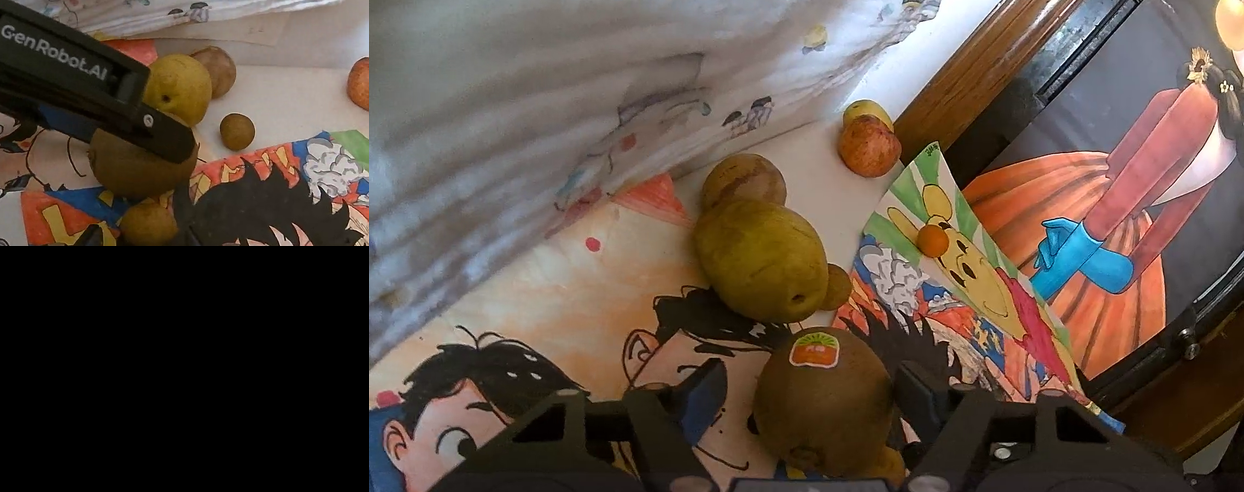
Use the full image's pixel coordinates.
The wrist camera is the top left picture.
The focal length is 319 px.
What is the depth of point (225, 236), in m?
0.18
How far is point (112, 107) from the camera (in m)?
0.10
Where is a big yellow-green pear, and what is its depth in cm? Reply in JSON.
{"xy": [177, 87], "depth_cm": 20.7}
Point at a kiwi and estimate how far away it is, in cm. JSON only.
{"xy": [141, 166], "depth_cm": 16.3}
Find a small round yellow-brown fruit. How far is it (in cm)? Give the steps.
Position in the image: (150, 227)
Edges: (126, 242), (169, 210)
Size in pixels = √((169 - 126)² + (242 - 210)²) = 54 px
Real size ≈ 2.8 cm
Depth = focal length · real size / size in pixels = 319 · 2.8 / 54 = 16.5 cm
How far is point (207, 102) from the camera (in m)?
0.22
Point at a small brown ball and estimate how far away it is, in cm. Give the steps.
Position in the image: (237, 131)
Edges: (237, 113), (237, 151)
Size in pixels = 151 - 113 = 38 px
Real size ≈ 2.9 cm
Depth = focal length · real size / size in pixels = 319 · 2.9 / 38 = 24.3 cm
